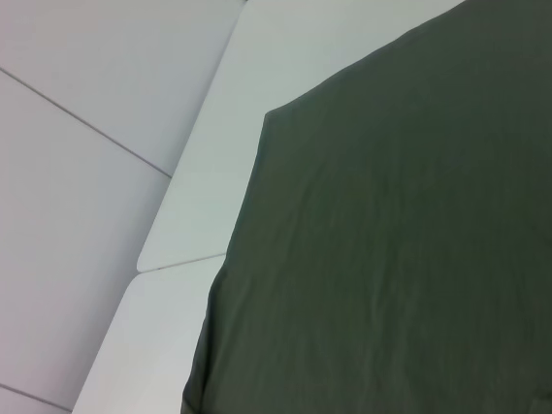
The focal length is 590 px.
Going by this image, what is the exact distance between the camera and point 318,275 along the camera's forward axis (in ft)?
1.76

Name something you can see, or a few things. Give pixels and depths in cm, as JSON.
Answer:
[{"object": "table", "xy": [198, 205], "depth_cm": 82.0}, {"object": "shirt", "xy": [420, 243], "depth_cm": 45.9}]

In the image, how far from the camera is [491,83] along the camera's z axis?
1.615ft

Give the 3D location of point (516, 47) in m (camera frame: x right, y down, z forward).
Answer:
(0.202, -0.134, 0.493)

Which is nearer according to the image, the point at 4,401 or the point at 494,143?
the point at 494,143

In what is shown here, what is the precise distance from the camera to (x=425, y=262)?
1.462ft

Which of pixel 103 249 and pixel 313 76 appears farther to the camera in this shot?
pixel 103 249

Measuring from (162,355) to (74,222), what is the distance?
0.951ft

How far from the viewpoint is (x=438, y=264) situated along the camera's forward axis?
436 mm

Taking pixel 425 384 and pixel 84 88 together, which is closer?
pixel 425 384

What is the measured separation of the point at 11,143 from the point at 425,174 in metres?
0.60

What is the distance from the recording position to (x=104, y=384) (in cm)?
75.9

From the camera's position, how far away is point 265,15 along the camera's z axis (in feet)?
3.29

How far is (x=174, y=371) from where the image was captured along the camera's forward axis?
0.64m

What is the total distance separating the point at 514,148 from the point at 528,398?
185 millimetres

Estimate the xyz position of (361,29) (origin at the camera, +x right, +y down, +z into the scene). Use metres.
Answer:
(0.105, -0.217, 0.719)

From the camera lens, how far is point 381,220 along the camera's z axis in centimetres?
50.8

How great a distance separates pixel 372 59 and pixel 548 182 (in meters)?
0.31
